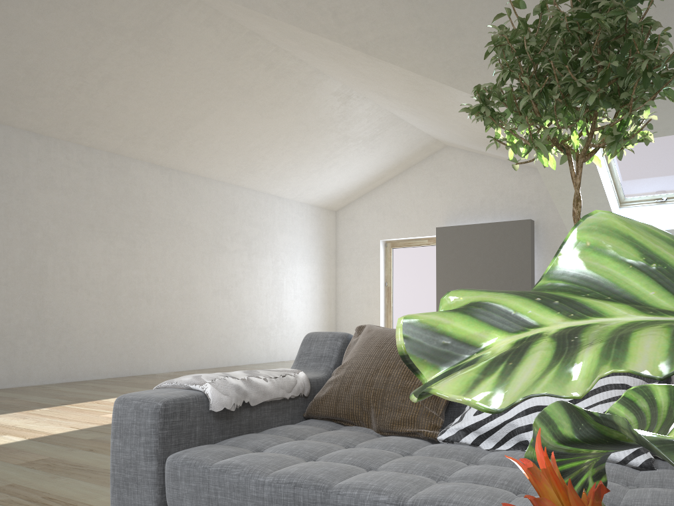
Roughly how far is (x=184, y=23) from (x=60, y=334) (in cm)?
365

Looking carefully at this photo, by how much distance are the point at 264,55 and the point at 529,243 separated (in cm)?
475

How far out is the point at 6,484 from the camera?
8.78 ft

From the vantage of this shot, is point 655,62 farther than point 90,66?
No

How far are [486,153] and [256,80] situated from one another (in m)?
4.15

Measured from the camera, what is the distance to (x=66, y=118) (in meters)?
6.79

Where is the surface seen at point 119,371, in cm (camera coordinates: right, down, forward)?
(-269, 148, 744)

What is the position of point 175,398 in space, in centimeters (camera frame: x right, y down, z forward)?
(-42, 38, 155)

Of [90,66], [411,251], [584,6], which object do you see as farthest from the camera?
[411,251]

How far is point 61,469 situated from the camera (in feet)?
9.61

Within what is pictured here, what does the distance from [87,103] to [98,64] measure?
632 millimetres

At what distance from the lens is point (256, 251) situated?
9.60 m

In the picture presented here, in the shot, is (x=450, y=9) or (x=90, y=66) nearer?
(x=450, y=9)

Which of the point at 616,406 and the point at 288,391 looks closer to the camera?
the point at 616,406

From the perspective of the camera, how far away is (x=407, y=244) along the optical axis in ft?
35.1

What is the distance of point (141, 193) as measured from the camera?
791cm

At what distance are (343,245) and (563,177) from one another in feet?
17.7

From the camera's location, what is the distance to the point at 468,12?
4891mm

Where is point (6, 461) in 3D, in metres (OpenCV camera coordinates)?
(-1.70, 1.08, 3.10)

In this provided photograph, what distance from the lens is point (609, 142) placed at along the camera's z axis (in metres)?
2.01

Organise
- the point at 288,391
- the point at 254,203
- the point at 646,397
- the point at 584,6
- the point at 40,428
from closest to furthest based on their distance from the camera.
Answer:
the point at 646,397 → the point at 288,391 → the point at 584,6 → the point at 40,428 → the point at 254,203

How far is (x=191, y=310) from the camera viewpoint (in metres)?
8.42

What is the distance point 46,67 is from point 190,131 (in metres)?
1.91
